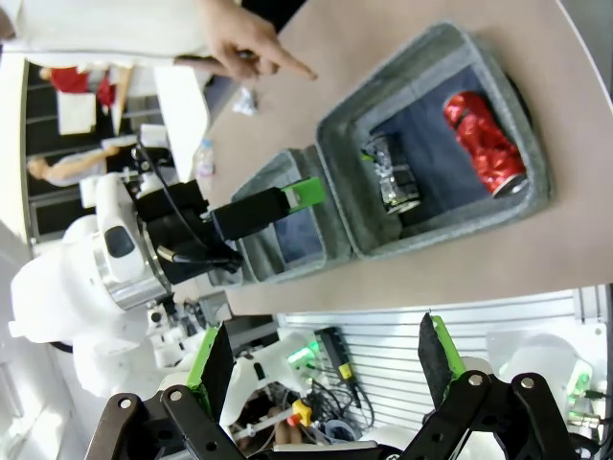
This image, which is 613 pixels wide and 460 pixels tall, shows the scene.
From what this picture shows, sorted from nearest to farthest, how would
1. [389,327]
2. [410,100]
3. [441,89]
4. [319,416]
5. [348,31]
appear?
1. [441,89]
2. [410,100]
3. [348,31]
4. [389,327]
5. [319,416]

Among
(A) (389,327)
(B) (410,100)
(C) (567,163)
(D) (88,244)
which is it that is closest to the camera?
(D) (88,244)

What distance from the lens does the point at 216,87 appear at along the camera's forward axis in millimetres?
2890

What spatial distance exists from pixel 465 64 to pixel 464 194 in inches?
6.66

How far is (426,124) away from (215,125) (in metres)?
0.753

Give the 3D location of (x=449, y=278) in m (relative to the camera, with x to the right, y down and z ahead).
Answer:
(0.211, 0.057, 0.477)

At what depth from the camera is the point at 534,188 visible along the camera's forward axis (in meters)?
0.287

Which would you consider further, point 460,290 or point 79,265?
point 460,290

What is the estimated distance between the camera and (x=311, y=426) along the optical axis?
116.8cm

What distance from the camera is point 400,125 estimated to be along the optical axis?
48.1 cm

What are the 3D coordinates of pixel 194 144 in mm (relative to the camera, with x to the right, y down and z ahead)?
(-518, -450, 1579)

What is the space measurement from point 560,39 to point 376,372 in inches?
32.99

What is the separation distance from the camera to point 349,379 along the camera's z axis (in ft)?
3.075

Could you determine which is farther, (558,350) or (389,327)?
(389,327)

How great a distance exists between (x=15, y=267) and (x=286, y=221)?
189.37 inches

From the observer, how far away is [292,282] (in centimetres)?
83.7

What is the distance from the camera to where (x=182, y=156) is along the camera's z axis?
5.730 ft

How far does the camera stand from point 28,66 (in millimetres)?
4347

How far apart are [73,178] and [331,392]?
3.074 meters

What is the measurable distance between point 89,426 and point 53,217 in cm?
355.5

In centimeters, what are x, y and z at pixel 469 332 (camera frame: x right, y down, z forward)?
(32.6, 18.3, 62.0)

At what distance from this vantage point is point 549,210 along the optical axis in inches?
13.24

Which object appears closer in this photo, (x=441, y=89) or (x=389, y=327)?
(x=441, y=89)
